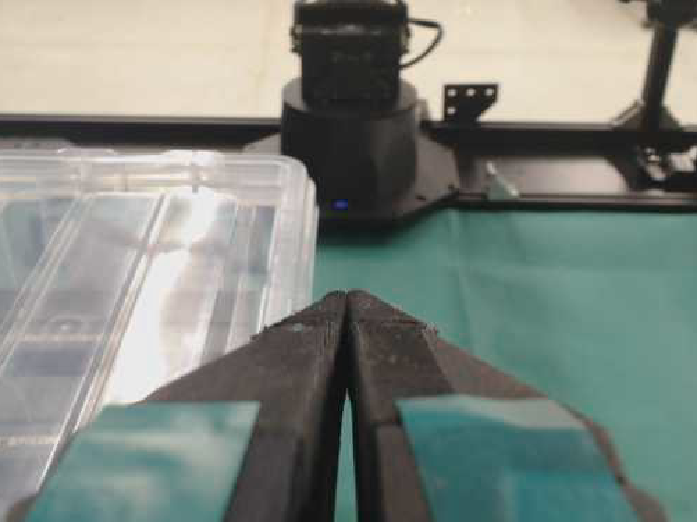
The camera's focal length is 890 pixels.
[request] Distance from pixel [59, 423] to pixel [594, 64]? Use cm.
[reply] approx. 294.5 centimetres
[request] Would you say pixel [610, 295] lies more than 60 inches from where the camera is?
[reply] no
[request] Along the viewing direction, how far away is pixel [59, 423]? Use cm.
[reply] approx. 37.8 centimetres
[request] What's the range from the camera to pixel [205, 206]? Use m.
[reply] approx. 0.492 metres
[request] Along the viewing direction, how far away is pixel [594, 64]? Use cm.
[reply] approx. 305.9 centimetres
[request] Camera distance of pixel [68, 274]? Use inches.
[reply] approx. 19.5 inches
